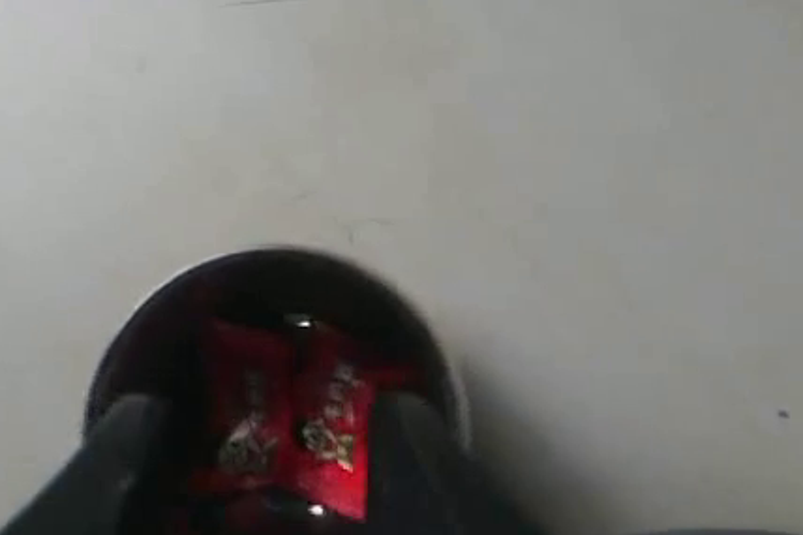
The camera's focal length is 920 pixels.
The left/right displacement of the cup at (417, 340) relative to the tool tip is 1.1 inches right.
In the gripper's forward direction, the gap from the tips to the cup at (417, 340) measures 1.8 inches.
